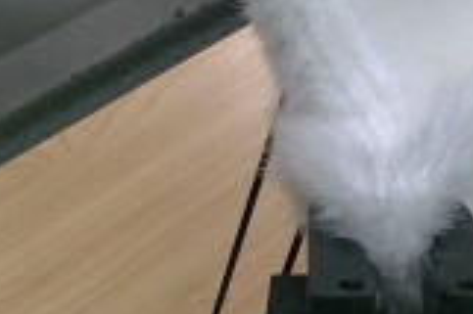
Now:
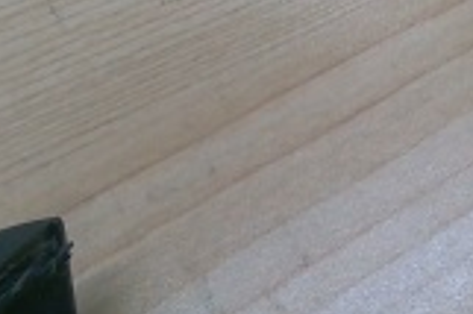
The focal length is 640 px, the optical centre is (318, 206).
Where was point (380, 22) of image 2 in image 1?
out of view
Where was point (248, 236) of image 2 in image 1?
out of view
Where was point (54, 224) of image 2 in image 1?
on the gripper
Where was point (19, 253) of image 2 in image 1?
on the gripper
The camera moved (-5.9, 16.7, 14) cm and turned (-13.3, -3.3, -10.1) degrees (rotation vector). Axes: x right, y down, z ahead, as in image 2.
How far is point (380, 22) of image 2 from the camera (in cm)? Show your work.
In image 1: out of view, so can't triangulate
Estimated depth ≈ 12.6 cm
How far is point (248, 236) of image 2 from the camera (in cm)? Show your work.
In image 1: out of view, so can't triangulate
Estimated depth ≈ 10.7 cm
